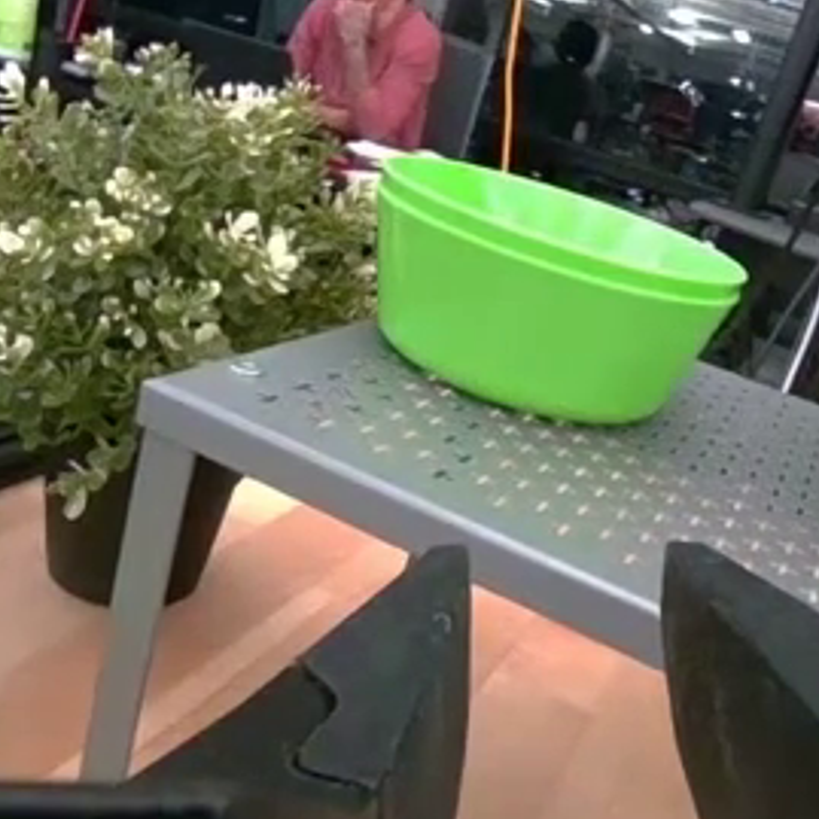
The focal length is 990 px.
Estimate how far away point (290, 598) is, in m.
0.452
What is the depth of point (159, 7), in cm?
348.2
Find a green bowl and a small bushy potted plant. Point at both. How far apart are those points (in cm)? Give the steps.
Green bowl: pixel (576, 348), depth ≈ 26.8 cm
Small bushy potted plant: pixel (141, 245), depth ≈ 31.4 cm
Difference in the image plane ≈ 13.8 cm
Depth difference = 31.4 - 26.8 = 4.6 cm
Distance = sqrt(difference in the image plane^2 + depth difference^2) = sqrt(13.8^2 + 4.6^2) = 14.5 cm
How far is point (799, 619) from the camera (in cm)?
8.2
